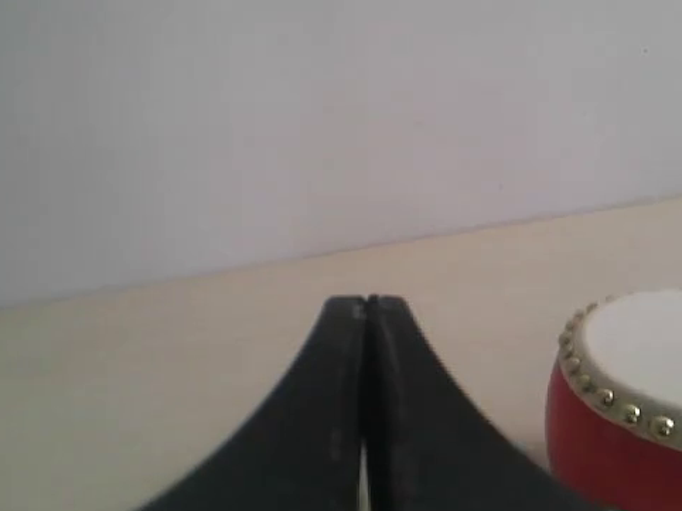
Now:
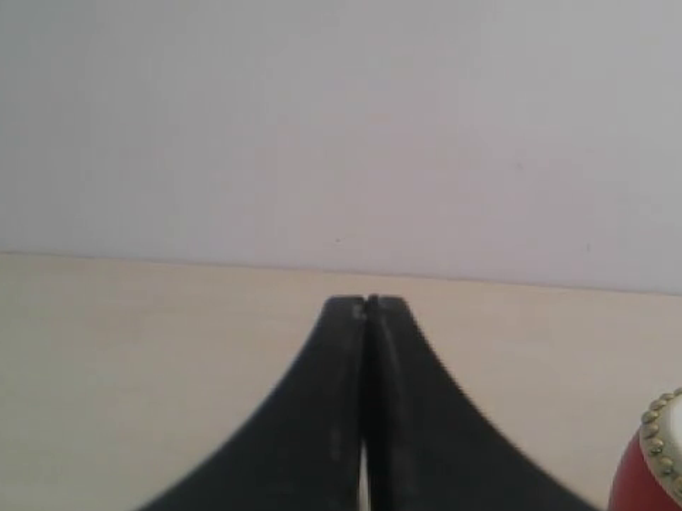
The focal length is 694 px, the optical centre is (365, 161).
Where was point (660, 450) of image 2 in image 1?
[577, 368]
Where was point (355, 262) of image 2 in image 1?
[283, 248]
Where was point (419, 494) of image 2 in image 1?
on the gripper
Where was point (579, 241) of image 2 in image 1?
[494, 180]
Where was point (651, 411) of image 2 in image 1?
[567, 331]
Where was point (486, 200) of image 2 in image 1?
[397, 160]
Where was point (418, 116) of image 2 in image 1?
[311, 91]
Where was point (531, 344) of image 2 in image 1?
[464, 290]
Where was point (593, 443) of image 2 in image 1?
[534, 371]
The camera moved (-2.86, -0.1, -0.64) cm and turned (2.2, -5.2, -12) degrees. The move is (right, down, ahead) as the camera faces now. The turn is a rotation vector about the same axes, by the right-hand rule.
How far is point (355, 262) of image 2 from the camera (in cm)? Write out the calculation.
In image 1: (283, 248)
Lens distortion: small
Corrected for the turn = (283, 248) rotated by (-2.2, 5.2, 12) degrees = (327, 262)
Disparity in x = 327 - 355 = -28 px
Pixels from centre = 327 - 365 = -38 px
Depth = (focal length · move right - pixels from centre · move ahead) / disparity = (694 · (-2.86) - (-38) · (-0.64)) / (-28) = (-1984.84 - 24.32) / (-28) = -2009.16 / (-28) = 71.8 cm
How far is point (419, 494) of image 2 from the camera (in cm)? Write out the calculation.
In image 1: it moves with the camera, so can't triangulate
Depth by eye ≈ 6.4 cm
